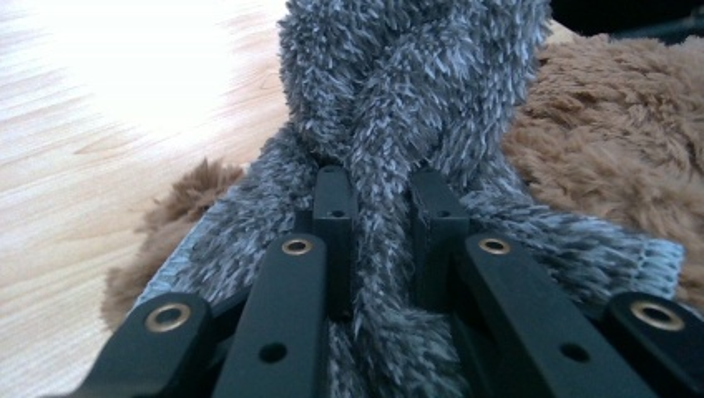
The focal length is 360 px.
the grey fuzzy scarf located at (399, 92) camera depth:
102mm.
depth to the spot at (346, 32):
105mm.
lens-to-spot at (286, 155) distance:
114mm.
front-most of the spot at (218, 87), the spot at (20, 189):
The spot at (20, 189).
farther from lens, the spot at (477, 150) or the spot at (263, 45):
The spot at (263, 45).
